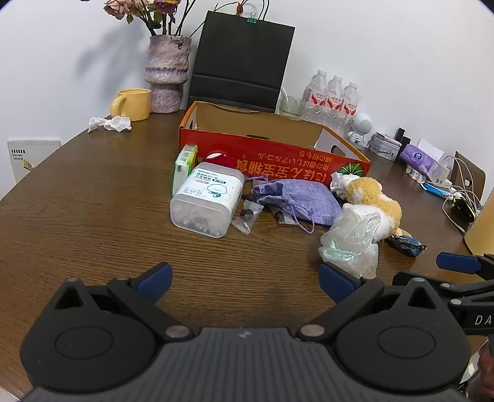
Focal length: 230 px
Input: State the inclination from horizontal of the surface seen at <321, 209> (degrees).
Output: 25°
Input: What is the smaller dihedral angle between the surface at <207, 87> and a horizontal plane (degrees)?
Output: 87°
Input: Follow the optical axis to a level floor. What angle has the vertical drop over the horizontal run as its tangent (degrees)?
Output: 32°
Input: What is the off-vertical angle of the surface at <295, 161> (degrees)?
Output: 3°
